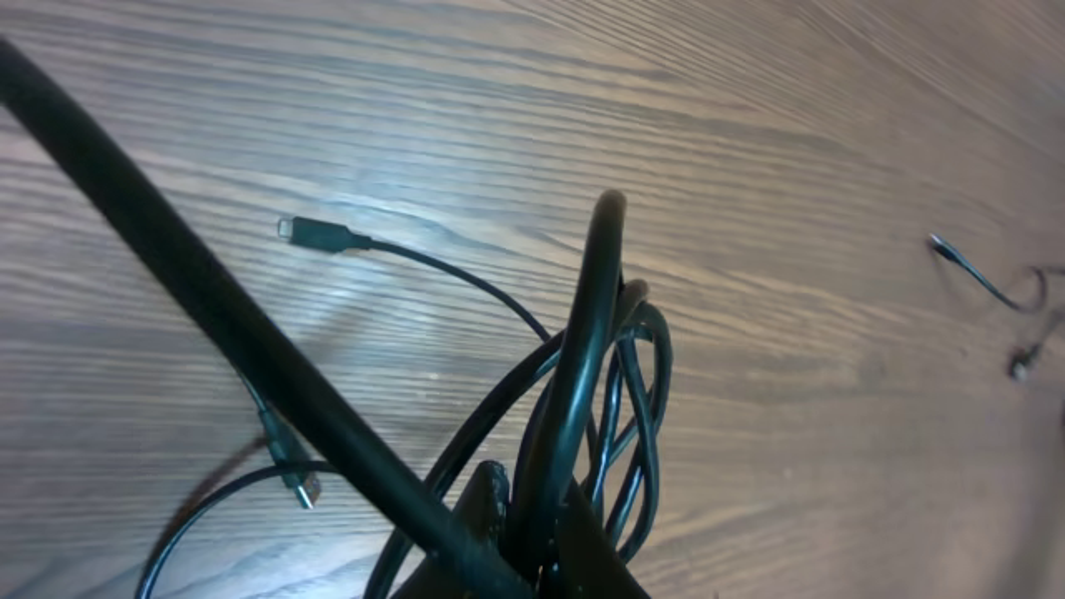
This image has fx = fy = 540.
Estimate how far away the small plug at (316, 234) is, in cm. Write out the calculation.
Actual size: about 4.1 cm
Opposite edges: (279, 228), (370, 245)
Size in the image = sqrt((370 - 279)^2 + (245 - 228)^2) = 93 px
Distance = focal length * actual size / size in the image = 540 * 4.1 / 93 = 23.8 cm
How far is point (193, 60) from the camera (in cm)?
22.7
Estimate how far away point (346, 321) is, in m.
0.256
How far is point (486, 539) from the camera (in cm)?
6.9
